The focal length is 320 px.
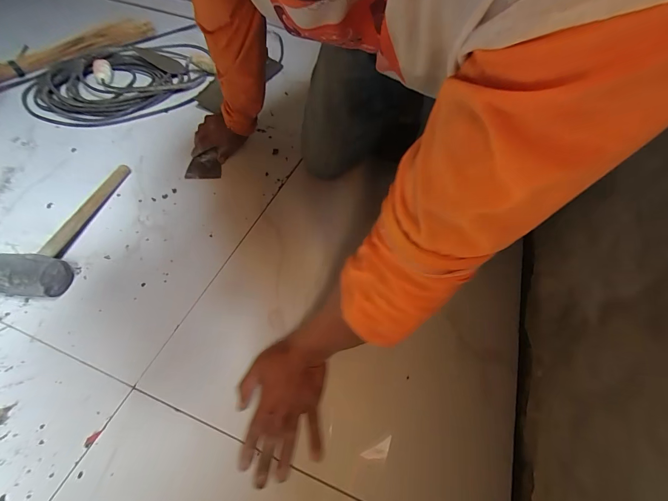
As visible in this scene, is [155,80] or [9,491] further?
[155,80]

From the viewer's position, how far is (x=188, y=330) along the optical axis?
1.548ft

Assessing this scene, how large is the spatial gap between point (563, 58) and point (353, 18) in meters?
0.207

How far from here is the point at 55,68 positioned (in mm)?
887

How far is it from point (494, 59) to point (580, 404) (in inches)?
12.91

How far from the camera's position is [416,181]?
19.7 centimetres

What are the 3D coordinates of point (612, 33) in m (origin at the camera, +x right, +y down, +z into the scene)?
(0.088, -0.068, 0.099)

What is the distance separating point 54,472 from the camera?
0.363 meters

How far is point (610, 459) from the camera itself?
9.70 inches

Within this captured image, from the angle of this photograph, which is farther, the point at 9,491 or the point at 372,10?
the point at 9,491

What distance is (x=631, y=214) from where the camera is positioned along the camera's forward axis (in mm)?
329

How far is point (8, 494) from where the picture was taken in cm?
35.0

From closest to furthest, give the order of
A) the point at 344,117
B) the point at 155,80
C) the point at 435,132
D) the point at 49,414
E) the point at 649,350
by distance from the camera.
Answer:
the point at 435,132, the point at 649,350, the point at 49,414, the point at 344,117, the point at 155,80

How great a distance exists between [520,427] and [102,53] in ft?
4.449

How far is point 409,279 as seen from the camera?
23.1cm

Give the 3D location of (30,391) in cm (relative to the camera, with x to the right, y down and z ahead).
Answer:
(-40.3, 18.8, 41.9)

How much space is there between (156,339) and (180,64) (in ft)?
2.846

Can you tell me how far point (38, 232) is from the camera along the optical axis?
1.952 ft

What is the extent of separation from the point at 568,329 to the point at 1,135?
46.21 inches

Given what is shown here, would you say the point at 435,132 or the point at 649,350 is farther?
the point at 649,350

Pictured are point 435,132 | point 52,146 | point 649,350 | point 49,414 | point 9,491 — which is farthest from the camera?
point 52,146

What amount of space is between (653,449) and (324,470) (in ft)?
1.006

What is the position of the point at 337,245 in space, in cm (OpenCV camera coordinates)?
(0.6, -0.9, 58.0)
